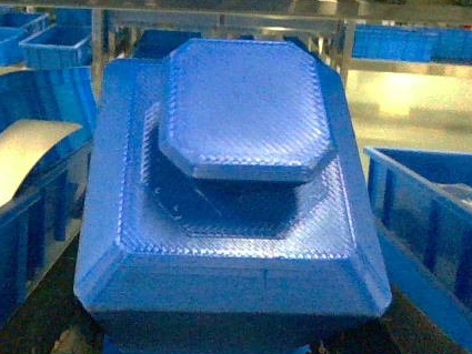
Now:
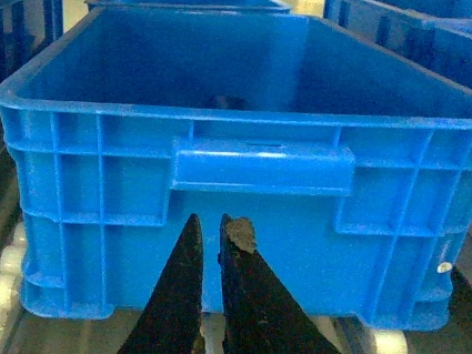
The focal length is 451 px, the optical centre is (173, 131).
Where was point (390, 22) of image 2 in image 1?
[443, 211]
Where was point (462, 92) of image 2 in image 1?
out of view
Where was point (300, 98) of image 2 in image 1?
hidden
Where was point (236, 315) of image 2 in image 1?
on the gripper
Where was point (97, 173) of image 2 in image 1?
out of view
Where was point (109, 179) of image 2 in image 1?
out of view
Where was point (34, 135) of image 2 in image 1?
out of view
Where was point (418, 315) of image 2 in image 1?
out of view
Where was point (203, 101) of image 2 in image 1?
hidden
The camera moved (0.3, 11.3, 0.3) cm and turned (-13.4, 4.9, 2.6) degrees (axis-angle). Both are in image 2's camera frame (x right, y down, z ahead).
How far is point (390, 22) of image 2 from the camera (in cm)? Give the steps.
Match in image 1: (443, 211)
Lens distortion: small
Without the rotation = (443, 211) rotated by (13.4, -4.9, -2.6) degrees = (391, 93)
Shift in y = 93 − 22 = 71 px
Pixels from centre = 93 − 131 = -38 px
Depth = (focal length × move down − pixels from centre × move ahead) / shift = (451 × 11.3 − (-38) × 0.3) / 71 = (5096.3 − (-11.4)) / 71 = 5107.7 / 71 = 71.9 cm
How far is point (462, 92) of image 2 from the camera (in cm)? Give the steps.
Match in image 1: out of view, so can't triangulate
Estimated depth ≈ 31.3 cm
